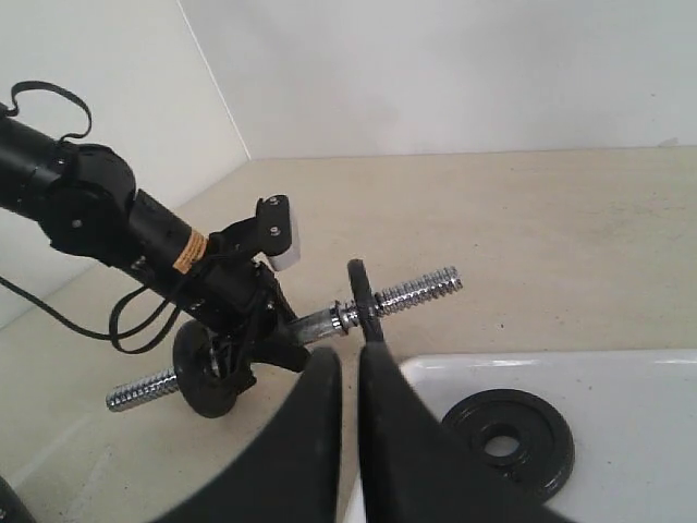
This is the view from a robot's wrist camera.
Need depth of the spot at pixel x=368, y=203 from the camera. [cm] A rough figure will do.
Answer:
81 cm
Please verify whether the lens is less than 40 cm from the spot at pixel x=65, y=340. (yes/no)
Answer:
no
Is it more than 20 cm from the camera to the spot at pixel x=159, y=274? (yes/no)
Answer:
yes
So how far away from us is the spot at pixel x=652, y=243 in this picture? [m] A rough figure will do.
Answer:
0.51 m
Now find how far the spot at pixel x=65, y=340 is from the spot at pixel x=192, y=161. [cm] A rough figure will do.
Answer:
48 cm
